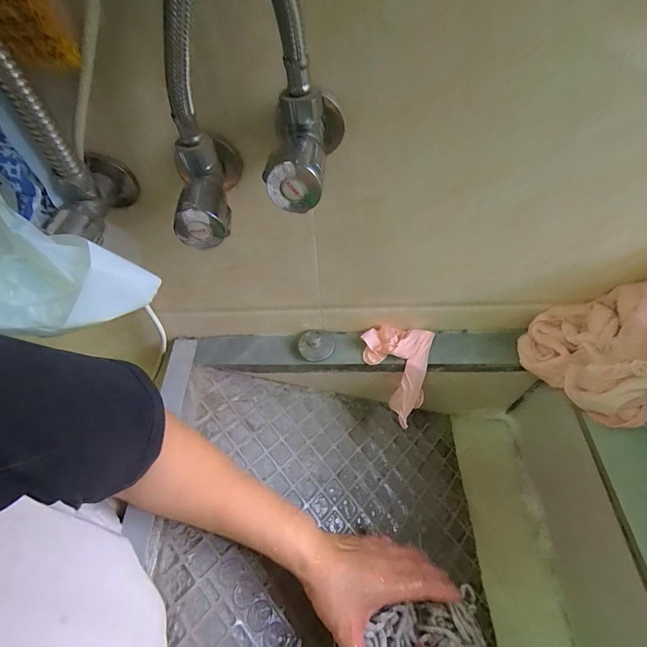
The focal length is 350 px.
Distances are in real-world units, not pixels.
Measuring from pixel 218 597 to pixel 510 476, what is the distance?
0.417 metres

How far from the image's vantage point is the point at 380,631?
0.322 meters

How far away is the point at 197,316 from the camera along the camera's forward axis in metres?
0.429

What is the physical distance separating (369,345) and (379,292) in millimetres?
74

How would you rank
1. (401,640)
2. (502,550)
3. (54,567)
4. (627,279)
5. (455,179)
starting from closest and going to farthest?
(54,567) < (455,179) < (401,640) < (627,279) < (502,550)

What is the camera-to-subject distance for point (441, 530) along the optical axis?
0.474 meters

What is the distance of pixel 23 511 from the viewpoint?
16.2 cm

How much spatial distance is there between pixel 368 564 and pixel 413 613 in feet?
0.254

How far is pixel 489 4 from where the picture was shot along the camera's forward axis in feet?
0.673

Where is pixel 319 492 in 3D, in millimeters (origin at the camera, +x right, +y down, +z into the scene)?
(-5, 207, 434)

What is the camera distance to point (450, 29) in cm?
21.5

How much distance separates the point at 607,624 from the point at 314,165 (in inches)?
22.78

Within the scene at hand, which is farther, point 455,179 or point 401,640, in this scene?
point 401,640

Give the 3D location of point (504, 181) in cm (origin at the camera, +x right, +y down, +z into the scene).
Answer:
(15.1, -11.9, 29.5)

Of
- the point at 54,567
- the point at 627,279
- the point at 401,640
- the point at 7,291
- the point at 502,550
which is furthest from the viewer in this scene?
the point at 502,550

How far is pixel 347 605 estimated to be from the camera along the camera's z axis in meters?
0.310

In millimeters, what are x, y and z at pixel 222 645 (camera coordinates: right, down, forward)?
(-92, 293, 324)

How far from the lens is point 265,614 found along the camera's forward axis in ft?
1.144

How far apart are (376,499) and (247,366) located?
24.0cm

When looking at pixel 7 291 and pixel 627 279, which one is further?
pixel 627 279

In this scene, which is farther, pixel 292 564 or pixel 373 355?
pixel 373 355

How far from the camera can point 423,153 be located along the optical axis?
0.892 ft

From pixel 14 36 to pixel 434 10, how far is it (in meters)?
0.229
